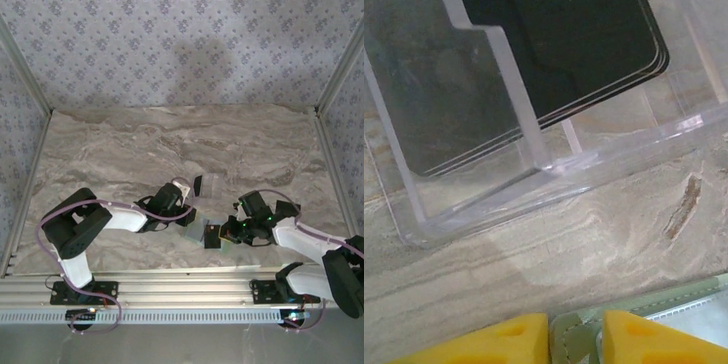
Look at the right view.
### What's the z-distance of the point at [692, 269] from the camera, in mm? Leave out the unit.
116

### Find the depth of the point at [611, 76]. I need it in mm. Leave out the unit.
67

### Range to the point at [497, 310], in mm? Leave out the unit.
93

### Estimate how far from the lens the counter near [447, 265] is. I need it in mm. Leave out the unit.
91

